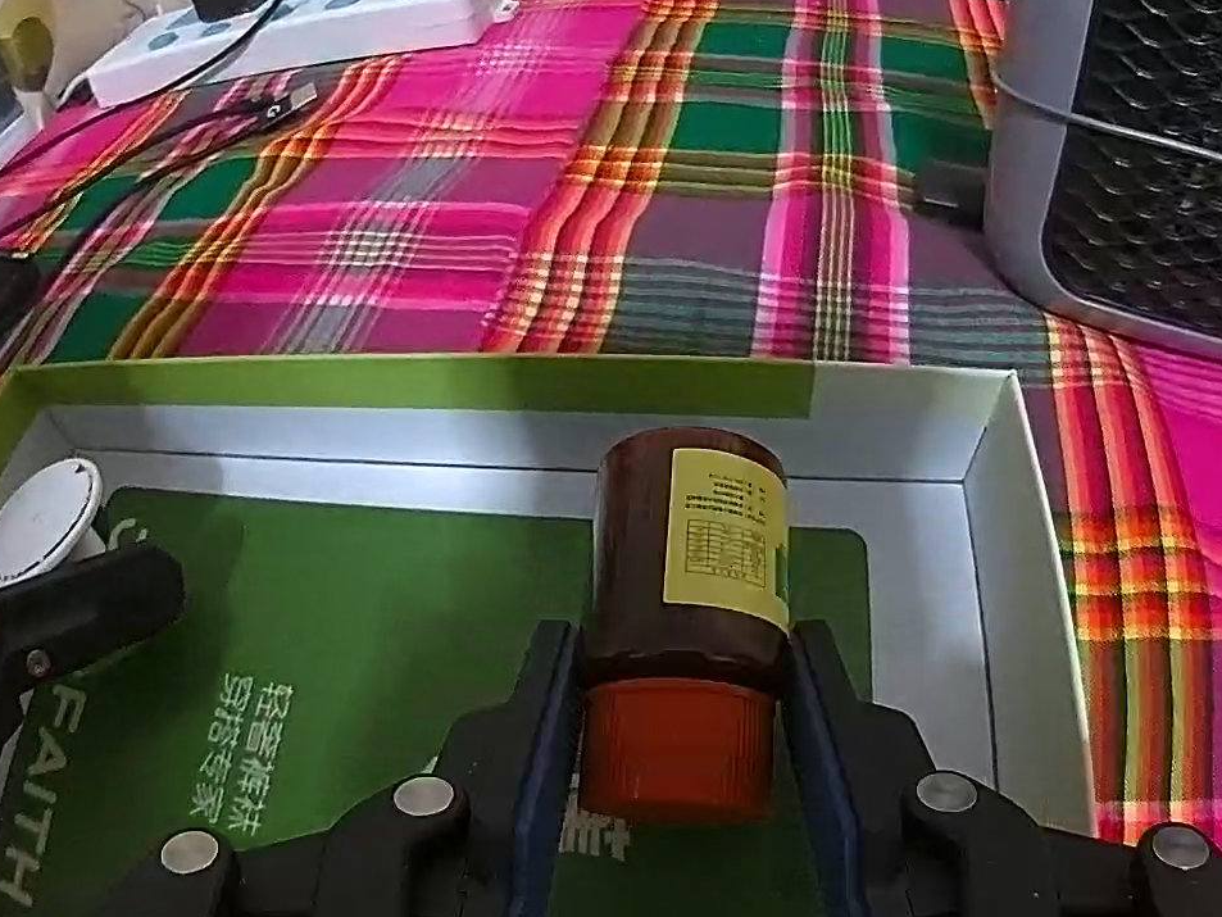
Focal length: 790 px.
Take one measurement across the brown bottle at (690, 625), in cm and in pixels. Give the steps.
True span ≈ 2.8 cm
Opposite edges: (589, 615), (785, 635)
Apparent span = sqrt((785 - 589)^2 + (635 - 615)^2) = 197 px
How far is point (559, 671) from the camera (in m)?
0.10
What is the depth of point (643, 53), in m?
0.29
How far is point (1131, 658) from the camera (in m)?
0.13
